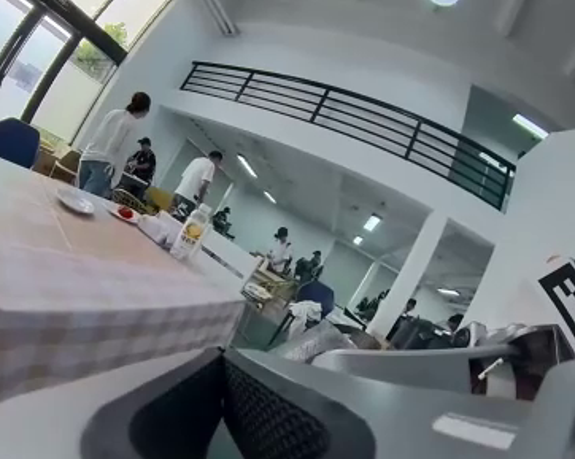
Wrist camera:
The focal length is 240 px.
whether the spot at pixel (x=385, y=254) is farther from the viewer than the spot at pixel (x=108, y=102)
Answer yes or no. yes
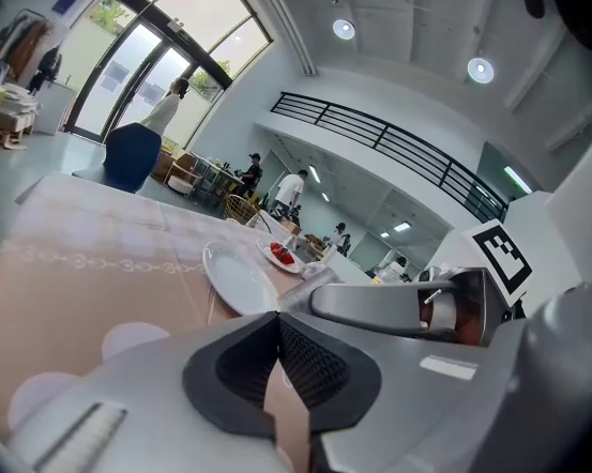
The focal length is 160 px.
whether the spot at pixel (x=264, y=125) is farther from the viewer than the spot at pixel (x=192, y=110)
Answer yes or no. yes
